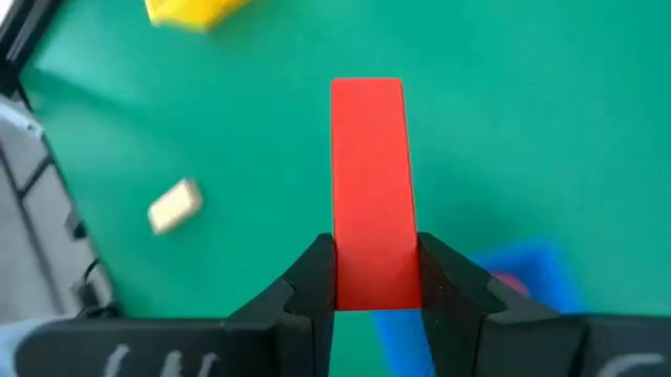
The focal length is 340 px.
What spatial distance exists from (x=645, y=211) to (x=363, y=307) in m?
0.229

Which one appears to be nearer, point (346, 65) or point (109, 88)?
point (346, 65)

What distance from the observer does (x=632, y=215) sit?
8.57 inches

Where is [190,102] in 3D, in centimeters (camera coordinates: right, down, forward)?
(-16.7, -10.0, 38.0)

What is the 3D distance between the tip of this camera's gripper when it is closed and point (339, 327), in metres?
0.216

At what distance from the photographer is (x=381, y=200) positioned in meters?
0.101

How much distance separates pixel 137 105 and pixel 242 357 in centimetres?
46.4

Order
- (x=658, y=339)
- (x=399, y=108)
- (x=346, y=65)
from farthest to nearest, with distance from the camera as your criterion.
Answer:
(x=346, y=65), (x=399, y=108), (x=658, y=339)

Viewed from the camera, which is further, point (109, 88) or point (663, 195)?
point (109, 88)

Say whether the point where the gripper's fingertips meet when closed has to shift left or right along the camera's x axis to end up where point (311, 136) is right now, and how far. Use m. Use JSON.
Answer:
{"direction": "left", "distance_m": 0.034}

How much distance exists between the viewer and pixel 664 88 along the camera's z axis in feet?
0.702

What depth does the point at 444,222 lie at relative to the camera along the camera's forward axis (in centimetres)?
26.6

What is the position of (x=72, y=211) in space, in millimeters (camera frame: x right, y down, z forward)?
(-369, 29, 465)

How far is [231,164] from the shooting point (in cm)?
35.5

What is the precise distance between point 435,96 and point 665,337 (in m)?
0.260

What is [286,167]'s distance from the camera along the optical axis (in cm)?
32.7

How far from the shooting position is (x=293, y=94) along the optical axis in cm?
32.7

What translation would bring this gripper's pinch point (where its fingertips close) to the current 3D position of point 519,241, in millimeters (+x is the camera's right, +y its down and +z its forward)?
(122, 19, 135)

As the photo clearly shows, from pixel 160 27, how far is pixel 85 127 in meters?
0.179

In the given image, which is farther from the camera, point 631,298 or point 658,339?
point 631,298

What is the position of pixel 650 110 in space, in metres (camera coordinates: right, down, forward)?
(0.203, -0.052, 0.216)

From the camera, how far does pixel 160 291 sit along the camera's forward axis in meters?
0.391

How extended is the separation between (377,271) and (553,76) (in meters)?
0.229

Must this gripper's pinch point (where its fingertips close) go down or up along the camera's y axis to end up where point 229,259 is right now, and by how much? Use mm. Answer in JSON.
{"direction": "down", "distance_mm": 54}

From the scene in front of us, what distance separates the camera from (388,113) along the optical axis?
4.39 inches

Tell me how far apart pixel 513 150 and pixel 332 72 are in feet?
0.551

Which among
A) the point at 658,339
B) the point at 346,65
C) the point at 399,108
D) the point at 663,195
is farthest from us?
the point at 346,65
